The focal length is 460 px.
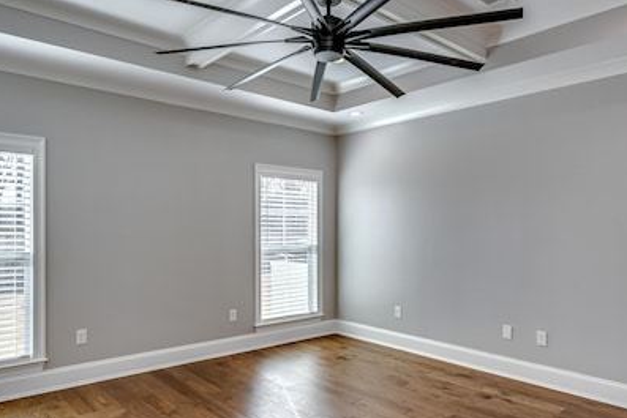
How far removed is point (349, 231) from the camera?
596cm

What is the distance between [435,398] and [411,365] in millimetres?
909

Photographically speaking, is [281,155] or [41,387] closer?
[41,387]

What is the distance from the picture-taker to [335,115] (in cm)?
544

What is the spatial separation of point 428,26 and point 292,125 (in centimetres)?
346

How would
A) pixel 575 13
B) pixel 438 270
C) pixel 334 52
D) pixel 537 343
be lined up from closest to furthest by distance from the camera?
1. pixel 334 52
2. pixel 575 13
3. pixel 537 343
4. pixel 438 270

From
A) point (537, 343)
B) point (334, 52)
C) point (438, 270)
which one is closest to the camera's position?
point (334, 52)

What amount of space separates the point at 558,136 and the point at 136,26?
11.9 feet

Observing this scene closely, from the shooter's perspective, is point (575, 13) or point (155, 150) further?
point (155, 150)

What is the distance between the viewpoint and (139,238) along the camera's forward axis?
445 cm

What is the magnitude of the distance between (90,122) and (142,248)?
124 centimetres

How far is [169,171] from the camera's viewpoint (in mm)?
4678

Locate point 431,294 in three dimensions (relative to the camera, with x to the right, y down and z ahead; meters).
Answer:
(1.29, 0.94, 4.96)

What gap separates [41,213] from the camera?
12.8 ft

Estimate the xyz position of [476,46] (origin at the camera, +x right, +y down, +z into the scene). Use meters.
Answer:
(1.31, -1.30, 3.77)

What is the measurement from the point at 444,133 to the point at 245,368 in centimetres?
318

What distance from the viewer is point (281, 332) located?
544 centimetres

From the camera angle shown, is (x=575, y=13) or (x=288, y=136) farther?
(x=288, y=136)

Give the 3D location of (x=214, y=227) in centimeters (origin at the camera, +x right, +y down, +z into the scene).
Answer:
(-107, 21, 497)

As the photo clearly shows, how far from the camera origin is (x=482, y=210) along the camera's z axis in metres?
4.57

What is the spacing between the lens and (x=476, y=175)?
4638 millimetres

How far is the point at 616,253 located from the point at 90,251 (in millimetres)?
4471

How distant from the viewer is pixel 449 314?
15.7 ft
